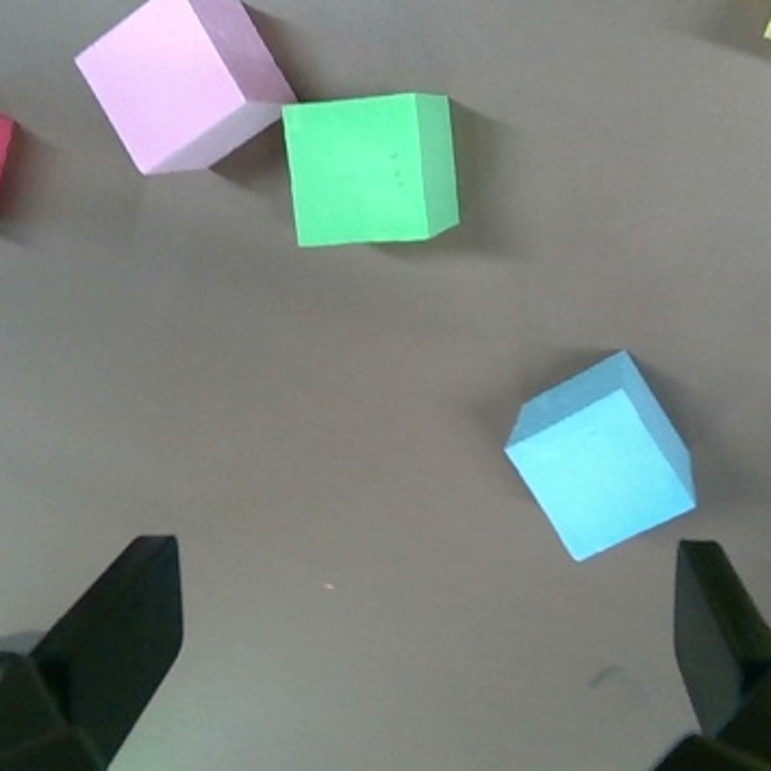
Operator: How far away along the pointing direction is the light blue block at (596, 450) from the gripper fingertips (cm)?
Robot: Roughly 19.4 cm.
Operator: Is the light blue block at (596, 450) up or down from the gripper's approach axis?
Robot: The gripper should go down.
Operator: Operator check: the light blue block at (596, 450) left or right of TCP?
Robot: Right for the light blue block at (596, 450).
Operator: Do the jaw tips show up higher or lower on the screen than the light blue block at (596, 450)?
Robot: In the camera image, the jaw tips appear lower than the light blue block at (596, 450).
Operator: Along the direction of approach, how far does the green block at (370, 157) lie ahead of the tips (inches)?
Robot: About 7.9 in along the axis.
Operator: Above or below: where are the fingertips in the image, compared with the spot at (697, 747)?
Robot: In the image, the fingertips are above the spot at (697, 747).
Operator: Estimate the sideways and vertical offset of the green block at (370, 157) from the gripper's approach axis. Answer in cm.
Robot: Move the gripper 3.6 cm left and 9.2 cm up.
